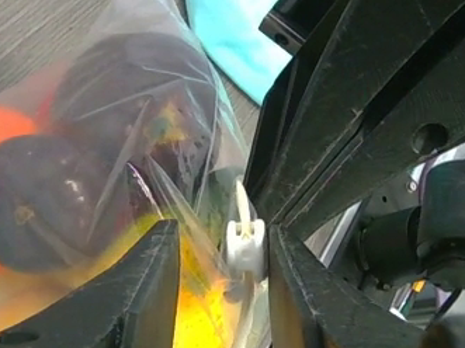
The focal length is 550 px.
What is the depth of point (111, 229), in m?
0.187
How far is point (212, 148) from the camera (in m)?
0.198
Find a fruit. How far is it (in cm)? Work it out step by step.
Position in the image: (37, 188)
Endpoints: (32, 135), (45, 272)
Apparent span = √((45 - 32)² + (272 - 135)²) = 138 px
Physical span ≈ 5.1 cm
Distance from the camera = focal length × physical span / apparent span = 550 × 5.1 / 138 = 20.3 cm
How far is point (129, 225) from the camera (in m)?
0.184
